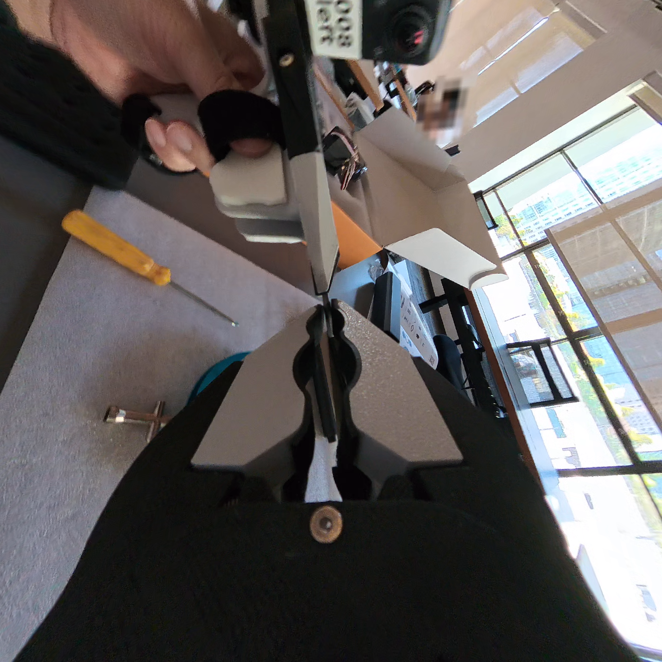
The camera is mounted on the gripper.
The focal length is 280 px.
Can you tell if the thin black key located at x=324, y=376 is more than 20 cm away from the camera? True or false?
True
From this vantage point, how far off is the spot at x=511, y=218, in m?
3.734 m.
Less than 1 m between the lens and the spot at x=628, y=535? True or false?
False
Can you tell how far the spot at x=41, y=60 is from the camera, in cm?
It's roughly 20.3 cm from the lens.
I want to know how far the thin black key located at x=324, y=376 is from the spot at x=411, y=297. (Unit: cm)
My estimate is 50.0 cm.
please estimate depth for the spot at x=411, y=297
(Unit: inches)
Estimated at 29.8 in.
